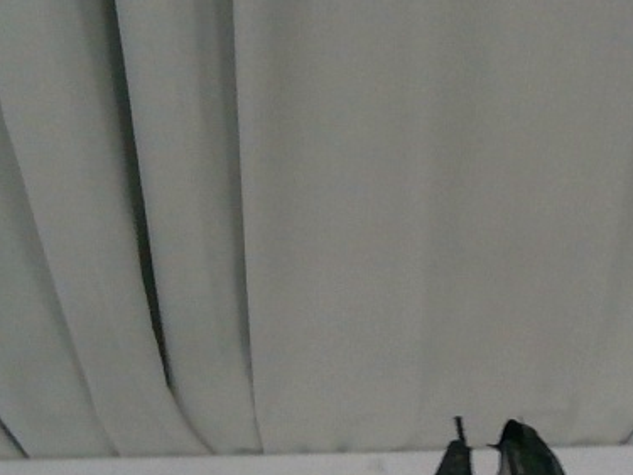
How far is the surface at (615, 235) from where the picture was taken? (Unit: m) Maybe 0.46 metres.
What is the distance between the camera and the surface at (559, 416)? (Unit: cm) Close to 55 centimetres.
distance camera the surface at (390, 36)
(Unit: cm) It's roughly 41 centimetres from the lens.
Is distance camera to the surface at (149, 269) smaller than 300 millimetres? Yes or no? no
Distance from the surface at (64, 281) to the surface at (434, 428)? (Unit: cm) It's about 32 centimetres.
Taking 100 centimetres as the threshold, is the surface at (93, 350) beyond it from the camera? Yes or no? no
